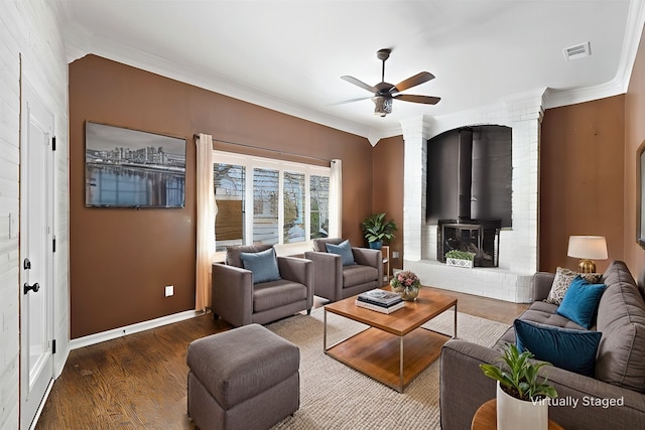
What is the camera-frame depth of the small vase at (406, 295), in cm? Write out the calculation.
Edges: (393, 289), (419, 291)
Real size parallel to the image plane ≈ 26.5 cm
Apparent size = √((419 − 393)² + (291 − 289)²) = 26 px
Focal length ≈ 310 px
Depth = focal length × real size / apparent size = 310 × 26.5 / 26 = 316.0 cm
